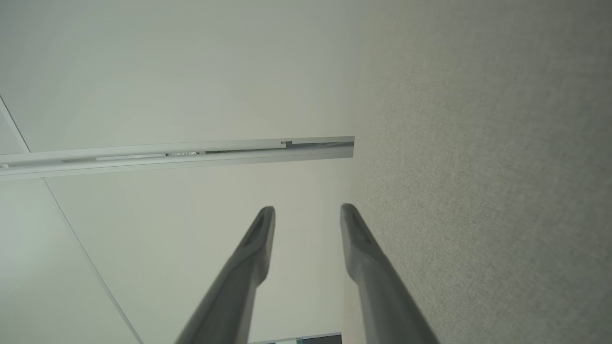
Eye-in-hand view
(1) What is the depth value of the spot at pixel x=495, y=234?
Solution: about 135 millimeters
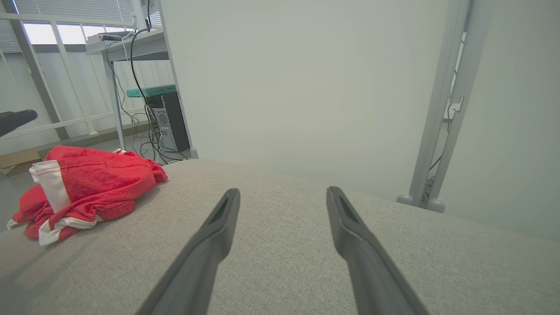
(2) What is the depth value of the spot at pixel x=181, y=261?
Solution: about 66 millimeters
